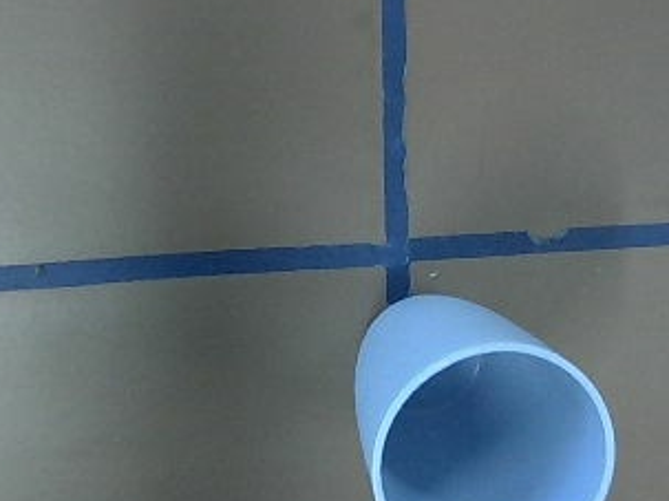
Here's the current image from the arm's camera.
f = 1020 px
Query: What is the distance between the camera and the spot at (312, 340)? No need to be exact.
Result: 0.46 m
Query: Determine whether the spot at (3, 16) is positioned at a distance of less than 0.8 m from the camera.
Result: yes
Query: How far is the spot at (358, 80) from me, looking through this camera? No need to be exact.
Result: 0.44 m
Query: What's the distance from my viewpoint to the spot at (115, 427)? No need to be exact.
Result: 0.46 m
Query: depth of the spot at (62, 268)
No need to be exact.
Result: 0.44 m
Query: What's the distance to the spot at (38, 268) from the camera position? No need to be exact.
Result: 0.44 m
